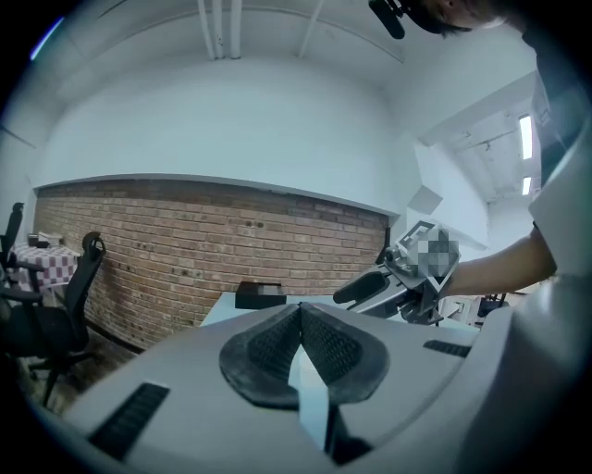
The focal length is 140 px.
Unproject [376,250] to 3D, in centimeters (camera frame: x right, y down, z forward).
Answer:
(65.4, 13.1, 106.1)

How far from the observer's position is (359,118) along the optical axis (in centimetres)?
94.4

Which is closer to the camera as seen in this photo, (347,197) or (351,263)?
(347,197)

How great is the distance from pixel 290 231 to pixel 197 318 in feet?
2.810

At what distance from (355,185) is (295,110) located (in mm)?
693

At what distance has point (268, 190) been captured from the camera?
88.0 centimetres

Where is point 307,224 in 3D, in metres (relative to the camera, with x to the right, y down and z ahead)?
(0.073, -0.068, 0.934)

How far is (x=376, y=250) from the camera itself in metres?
1.063

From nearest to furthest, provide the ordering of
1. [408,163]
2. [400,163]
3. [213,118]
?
[213,118], [408,163], [400,163]

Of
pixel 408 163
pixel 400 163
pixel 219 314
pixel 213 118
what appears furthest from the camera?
pixel 400 163

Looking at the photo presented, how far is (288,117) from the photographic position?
0.792m

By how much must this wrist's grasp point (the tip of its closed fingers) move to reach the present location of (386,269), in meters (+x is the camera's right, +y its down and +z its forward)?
(0.149, 0.008, 0.107)

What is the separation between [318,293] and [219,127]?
1.287 m

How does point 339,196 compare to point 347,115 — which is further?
point 347,115

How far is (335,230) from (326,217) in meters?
0.111

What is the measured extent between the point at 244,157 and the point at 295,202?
0.420 metres

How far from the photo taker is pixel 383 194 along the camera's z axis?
36.76 inches

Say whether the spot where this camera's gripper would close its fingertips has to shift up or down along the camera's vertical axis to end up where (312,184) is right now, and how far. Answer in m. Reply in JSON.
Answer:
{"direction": "up", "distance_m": 0.350}

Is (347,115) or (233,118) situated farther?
(347,115)

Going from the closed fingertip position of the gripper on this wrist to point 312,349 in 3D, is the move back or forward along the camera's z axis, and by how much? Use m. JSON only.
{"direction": "back", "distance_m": 0.025}

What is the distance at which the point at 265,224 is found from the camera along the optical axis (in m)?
0.870

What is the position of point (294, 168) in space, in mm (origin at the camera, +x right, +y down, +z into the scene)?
(-12, -388, 782)

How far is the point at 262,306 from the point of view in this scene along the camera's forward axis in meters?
0.636

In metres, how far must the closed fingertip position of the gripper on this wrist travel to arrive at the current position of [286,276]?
0.807

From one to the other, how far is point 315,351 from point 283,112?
117.2 centimetres

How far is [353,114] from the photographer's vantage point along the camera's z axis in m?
0.933

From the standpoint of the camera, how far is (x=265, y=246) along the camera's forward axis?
0.864m
